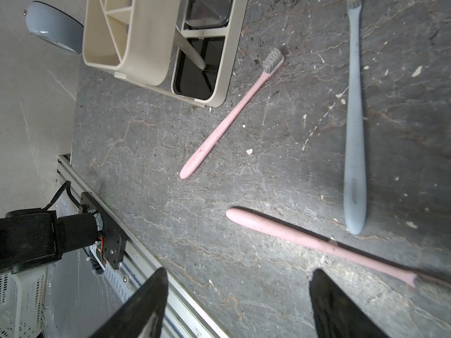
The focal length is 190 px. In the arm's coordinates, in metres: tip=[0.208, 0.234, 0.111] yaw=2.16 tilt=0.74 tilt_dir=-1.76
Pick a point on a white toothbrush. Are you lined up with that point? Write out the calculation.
White toothbrush: at (190, 51)
Going straight down, the gripper lands at: (302, 228)
Offset right in the image ≈ -0.101 m
Offset up in the image ≈ 0.165 m
Image right, in the arm's axes = (cos(yaw), sin(yaw)) = (cos(2.16), sin(2.16)) = (-0.556, 0.831)
Image up, in the arm's axes = (-sin(yaw), cos(yaw)) = (-0.831, -0.556)
Move = offset right · image right + offset up · image up = -0.101 · (-0.556, 0.831) + 0.165 · (-0.831, -0.556) = (-0.081, -0.176) m
Goal = tip + move = (0.208, 0.234) + (-0.081, -0.176) = (0.127, 0.058) m
Length of the move = √((-0.081)² + (-0.176)²) = 0.194 m
Lined up (within 0.02 m)? 0.194 ≥ 0.02, so no
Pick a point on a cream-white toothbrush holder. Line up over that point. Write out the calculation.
Cream-white toothbrush holder: at (144, 48)
Going straight down, the gripper lands at: (302, 228)
Offset right in the image ≈ -0.085 m
Offset up in the image ≈ 0.132 m
Image right, in the arm's axes = (cos(yaw), sin(yaw)) = (cos(2.16), sin(2.16)) = (-0.556, 0.831)
Image up, in the arm's axes = (-sin(yaw), cos(yaw)) = (-0.831, -0.556)
Move = offset right · image right + offset up · image up = -0.085 · (-0.556, 0.831) + 0.132 · (-0.831, -0.556) = (-0.062, -0.144) m
Goal = tip + move = (0.208, 0.234) + (-0.062, -0.144) = (0.146, 0.090) m
Length of the move = √((-0.062)² + (-0.144)²) = 0.157 m
Lined up before the move (within 0.02 m)? 0.157 ≥ 0.02, so no
